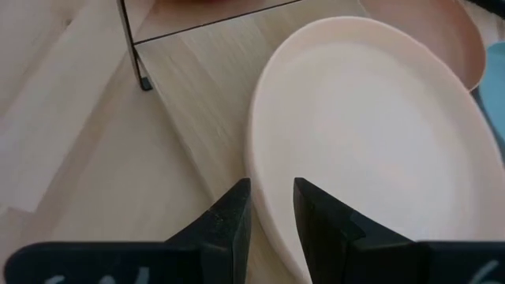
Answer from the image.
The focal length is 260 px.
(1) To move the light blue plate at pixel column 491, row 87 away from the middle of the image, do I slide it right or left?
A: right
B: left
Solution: A: right
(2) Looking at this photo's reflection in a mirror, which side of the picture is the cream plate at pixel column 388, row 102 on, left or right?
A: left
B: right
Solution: A: left
